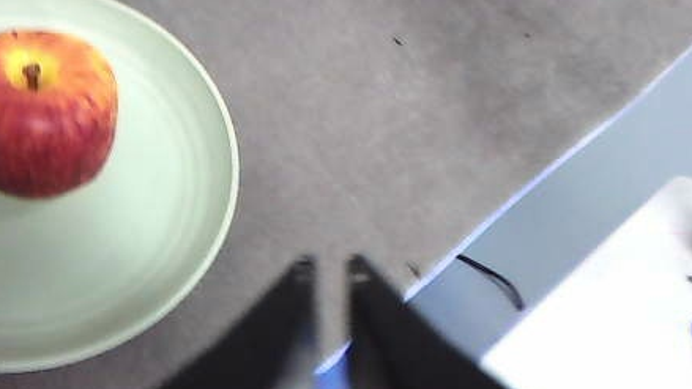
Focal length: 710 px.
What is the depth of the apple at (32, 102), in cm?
31.5
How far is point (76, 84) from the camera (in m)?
0.31
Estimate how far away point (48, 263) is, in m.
0.33
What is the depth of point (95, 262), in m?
0.34
